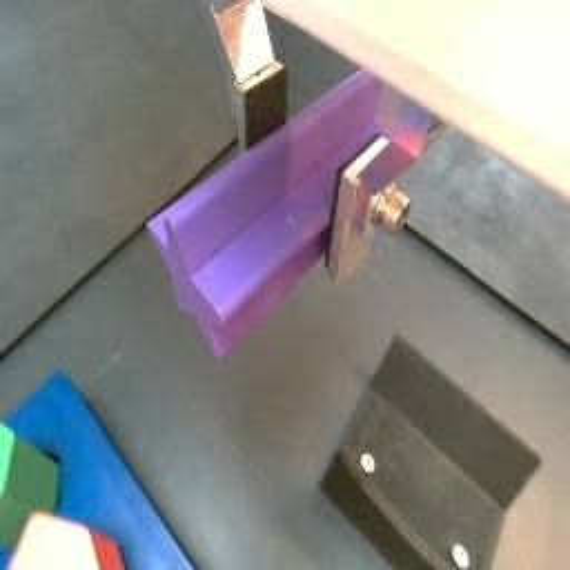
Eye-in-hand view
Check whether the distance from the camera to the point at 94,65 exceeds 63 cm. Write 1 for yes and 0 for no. 0
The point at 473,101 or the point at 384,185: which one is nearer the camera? The point at 473,101
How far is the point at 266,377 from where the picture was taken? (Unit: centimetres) Around 30.0 cm
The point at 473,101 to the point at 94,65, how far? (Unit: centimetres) Around 35.4 cm
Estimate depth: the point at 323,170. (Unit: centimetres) Around 14.1 cm
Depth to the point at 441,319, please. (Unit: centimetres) Around 33.8 cm
